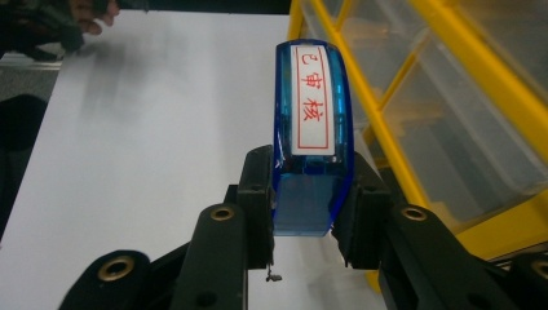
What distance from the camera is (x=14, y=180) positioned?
13.18 inches

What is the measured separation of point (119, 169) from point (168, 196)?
0.221ft

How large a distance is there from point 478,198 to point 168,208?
271mm

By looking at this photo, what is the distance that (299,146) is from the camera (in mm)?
75

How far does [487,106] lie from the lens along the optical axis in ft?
0.465

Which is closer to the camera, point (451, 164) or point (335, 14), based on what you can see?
point (451, 164)

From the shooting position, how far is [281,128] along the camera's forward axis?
77 mm

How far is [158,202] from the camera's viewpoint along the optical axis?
30.2 centimetres

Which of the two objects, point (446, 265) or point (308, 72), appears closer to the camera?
point (446, 265)

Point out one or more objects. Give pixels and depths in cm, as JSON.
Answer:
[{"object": "blue stamp", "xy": [313, 132], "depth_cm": 7.6}]

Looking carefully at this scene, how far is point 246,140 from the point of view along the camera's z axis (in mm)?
363

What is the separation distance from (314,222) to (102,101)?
0.375 meters

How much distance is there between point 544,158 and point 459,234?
6.9 centimetres

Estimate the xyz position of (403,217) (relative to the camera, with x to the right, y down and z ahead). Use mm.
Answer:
(32, 15, 69)

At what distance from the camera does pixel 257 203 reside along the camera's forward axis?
75 millimetres

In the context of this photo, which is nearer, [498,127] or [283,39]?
[498,127]

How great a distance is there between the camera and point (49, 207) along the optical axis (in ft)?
0.934

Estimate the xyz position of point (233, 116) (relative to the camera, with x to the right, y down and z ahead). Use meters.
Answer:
(-0.055, -0.051, 0.382)
